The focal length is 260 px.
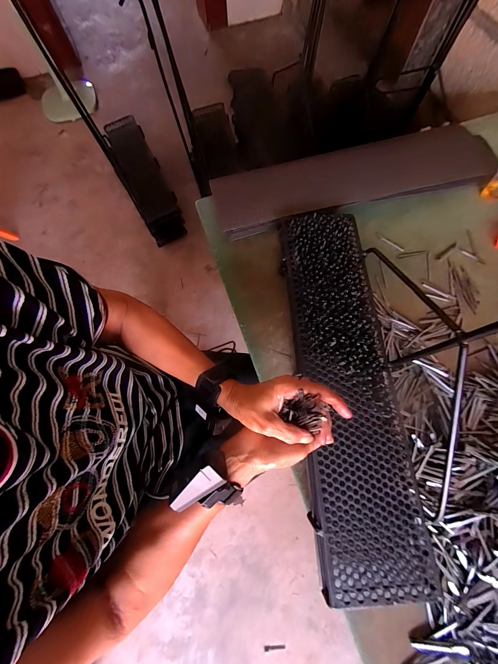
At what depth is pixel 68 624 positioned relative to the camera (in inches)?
8.93

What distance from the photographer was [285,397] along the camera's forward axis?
0.301 metres

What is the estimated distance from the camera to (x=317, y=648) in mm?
790

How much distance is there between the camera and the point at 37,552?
0.204 metres

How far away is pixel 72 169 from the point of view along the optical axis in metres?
1.352

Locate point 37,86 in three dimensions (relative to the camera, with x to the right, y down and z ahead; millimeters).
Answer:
(-1148, -1336, 1430)

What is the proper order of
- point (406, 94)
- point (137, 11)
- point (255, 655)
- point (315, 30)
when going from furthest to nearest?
1. point (137, 11)
2. point (406, 94)
3. point (315, 30)
4. point (255, 655)

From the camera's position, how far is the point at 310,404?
298 mm

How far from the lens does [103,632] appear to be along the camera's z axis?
0.247 metres

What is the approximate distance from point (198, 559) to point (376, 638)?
0.709 metres

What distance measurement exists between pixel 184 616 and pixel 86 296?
1093 millimetres

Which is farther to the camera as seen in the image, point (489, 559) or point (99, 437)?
point (489, 559)

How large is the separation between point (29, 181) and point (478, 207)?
5.991ft

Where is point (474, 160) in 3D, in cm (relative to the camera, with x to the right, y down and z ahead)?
(50.9, -38.6, 59.3)

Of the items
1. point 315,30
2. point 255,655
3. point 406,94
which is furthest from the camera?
point 406,94

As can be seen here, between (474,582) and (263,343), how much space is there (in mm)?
460

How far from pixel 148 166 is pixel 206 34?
49.21 inches

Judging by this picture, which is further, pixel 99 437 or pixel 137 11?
pixel 137 11

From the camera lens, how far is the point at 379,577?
0.341 m

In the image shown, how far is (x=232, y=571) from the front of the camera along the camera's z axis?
86.0 centimetres

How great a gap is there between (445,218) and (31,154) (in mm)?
1850

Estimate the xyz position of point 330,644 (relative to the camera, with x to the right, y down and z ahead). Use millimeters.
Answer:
(241, 927, 782)

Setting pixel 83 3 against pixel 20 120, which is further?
pixel 83 3
